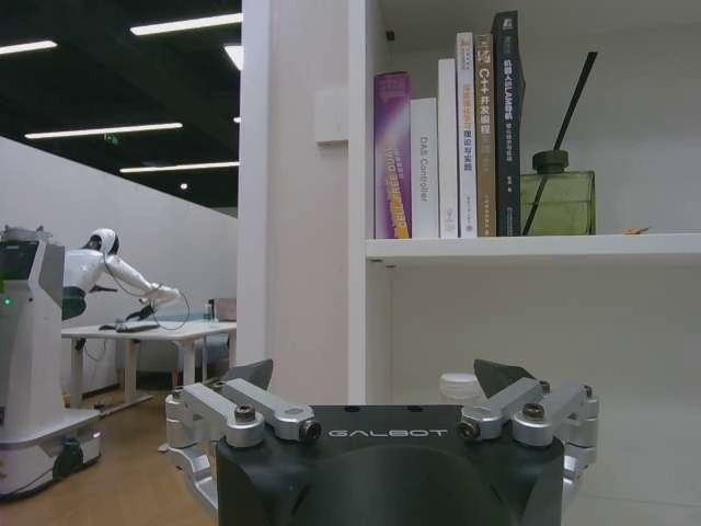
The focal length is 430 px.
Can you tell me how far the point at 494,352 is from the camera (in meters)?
0.638

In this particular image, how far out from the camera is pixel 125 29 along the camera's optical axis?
433.8 centimetres

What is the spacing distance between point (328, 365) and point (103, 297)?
3.886 metres

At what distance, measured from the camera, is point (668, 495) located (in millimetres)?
586

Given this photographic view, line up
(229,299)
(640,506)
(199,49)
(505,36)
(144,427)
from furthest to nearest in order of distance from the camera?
1. (199,49)
2. (229,299)
3. (144,427)
4. (640,506)
5. (505,36)

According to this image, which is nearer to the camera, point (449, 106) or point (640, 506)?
point (449, 106)

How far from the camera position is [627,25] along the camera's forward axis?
1.972ft

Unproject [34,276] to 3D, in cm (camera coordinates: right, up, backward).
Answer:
(-156.9, -4.1, -211.9)

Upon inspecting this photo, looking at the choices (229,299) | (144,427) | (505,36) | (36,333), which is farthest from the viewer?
(229,299)

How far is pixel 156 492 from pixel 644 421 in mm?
2258

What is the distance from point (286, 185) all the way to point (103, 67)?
592.1cm

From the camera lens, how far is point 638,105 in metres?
0.610

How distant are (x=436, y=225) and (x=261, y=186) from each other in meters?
0.351

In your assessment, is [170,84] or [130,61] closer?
[130,61]

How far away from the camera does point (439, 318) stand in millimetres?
655

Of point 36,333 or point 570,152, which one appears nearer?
point 570,152

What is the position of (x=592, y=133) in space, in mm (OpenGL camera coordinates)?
(350, 197, -621)

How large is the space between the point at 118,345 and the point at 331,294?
4170 mm

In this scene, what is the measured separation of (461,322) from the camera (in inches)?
25.52

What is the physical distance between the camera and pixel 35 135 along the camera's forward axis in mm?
6487

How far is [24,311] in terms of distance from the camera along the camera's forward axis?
6.880ft

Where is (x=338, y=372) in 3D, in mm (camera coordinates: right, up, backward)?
(-20, -167, -694)

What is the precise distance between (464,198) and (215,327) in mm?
3309
